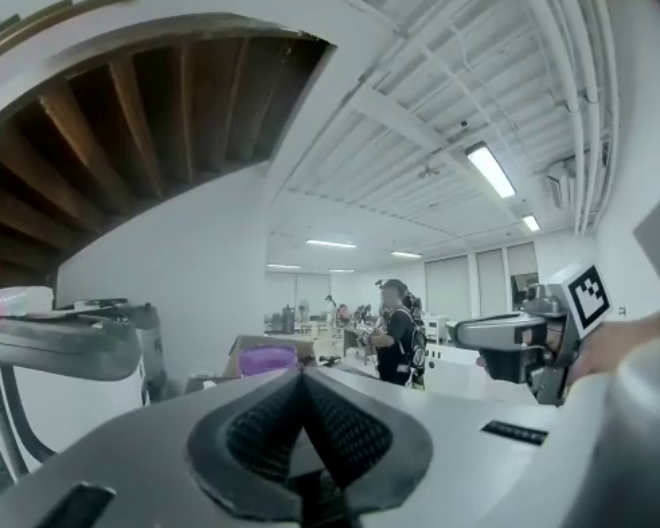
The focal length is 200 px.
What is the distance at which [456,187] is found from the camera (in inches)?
100.25

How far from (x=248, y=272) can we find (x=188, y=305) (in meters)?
0.57

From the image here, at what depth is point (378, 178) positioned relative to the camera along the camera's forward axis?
2.41m

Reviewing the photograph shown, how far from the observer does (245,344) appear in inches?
42.67

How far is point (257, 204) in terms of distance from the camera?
1770 mm

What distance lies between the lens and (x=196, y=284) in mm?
1364

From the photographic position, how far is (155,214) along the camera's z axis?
1.20m

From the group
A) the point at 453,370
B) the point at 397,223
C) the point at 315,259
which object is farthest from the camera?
the point at 315,259

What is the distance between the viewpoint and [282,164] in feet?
5.59

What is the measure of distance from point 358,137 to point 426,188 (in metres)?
1.39

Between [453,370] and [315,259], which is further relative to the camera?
[315,259]

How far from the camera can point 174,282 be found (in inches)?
49.33

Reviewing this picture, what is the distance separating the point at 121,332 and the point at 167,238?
1.16 meters

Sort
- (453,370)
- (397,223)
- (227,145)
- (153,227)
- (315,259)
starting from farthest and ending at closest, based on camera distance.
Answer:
(315,259) → (397,223) → (453,370) → (227,145) → (153,227)

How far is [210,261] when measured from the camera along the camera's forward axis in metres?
1.45

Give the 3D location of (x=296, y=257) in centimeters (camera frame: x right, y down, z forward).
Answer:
(-69.3, -14.1, 414.4)

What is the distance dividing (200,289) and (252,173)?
115.2cm

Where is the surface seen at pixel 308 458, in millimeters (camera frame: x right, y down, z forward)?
(-28, 384, 303)

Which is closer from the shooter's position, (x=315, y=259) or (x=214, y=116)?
(x=214, y=116)

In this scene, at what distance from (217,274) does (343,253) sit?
348.3cm

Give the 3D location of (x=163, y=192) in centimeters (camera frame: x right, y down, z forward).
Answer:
(-126.0, -57.2, 120.5)

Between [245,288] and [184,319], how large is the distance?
55.7cm

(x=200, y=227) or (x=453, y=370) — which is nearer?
(x=200, y=227)
